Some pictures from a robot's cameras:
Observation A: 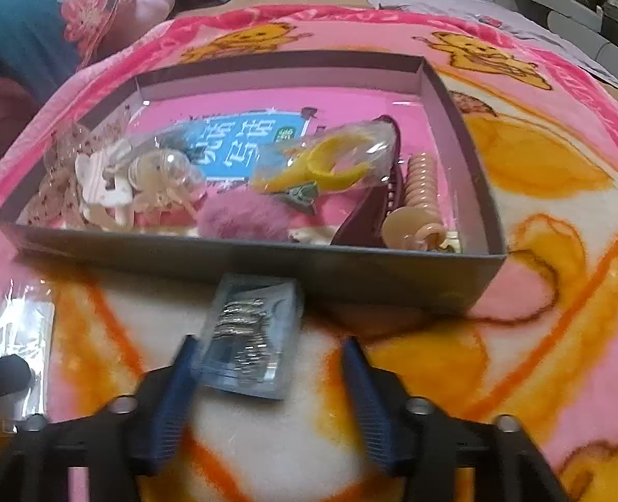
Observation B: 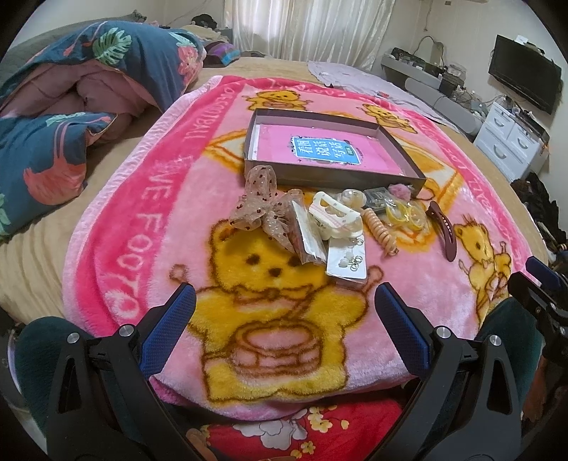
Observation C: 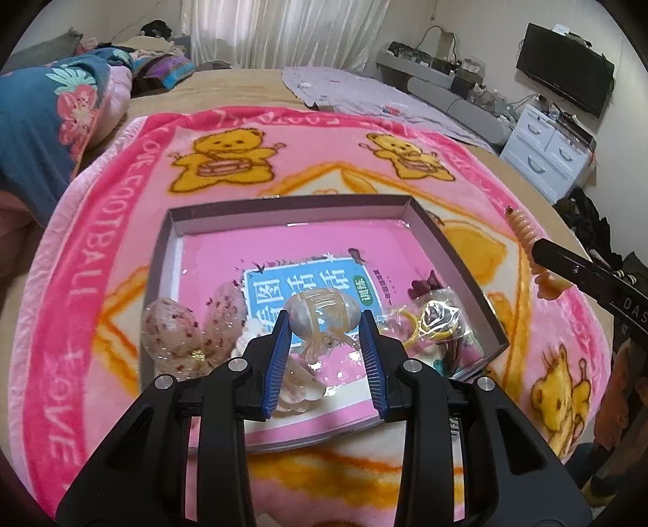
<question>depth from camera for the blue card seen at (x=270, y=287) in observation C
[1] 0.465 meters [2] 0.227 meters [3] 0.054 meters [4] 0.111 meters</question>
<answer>2</answer>
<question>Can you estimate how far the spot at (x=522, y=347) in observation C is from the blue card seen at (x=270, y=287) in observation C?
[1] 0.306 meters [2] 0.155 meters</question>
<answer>1</answer>
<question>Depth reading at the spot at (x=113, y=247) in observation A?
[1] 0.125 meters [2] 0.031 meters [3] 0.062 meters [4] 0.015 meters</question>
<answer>1</answer>
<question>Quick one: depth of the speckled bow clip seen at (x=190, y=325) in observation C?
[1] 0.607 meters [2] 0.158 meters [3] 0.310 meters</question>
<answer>2</answer>
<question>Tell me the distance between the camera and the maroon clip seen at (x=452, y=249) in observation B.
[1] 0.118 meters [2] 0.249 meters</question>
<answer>2</answer>
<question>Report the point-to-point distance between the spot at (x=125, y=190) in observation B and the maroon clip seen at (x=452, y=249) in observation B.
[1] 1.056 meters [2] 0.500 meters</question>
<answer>2</answer>
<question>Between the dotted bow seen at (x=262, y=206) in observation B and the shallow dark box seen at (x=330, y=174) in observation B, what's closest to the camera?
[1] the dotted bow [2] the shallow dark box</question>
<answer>1</answer>
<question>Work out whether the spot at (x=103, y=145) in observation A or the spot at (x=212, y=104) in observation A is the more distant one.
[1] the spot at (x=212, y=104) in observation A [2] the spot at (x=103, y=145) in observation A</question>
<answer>1</answer>
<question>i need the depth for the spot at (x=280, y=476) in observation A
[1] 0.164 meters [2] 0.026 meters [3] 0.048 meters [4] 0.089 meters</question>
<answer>4</answer>
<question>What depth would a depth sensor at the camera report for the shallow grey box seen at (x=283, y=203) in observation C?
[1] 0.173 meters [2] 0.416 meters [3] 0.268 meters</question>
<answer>3</answer>
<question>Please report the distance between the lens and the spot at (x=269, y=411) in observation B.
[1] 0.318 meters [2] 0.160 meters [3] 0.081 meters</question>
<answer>2</answer>
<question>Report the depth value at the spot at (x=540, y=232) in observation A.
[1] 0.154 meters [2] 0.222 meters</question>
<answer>1</answer>
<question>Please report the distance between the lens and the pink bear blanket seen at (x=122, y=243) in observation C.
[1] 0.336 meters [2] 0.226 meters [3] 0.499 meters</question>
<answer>2</answer>
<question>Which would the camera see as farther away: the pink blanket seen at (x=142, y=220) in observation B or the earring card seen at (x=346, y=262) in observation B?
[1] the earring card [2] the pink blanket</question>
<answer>2</answer>
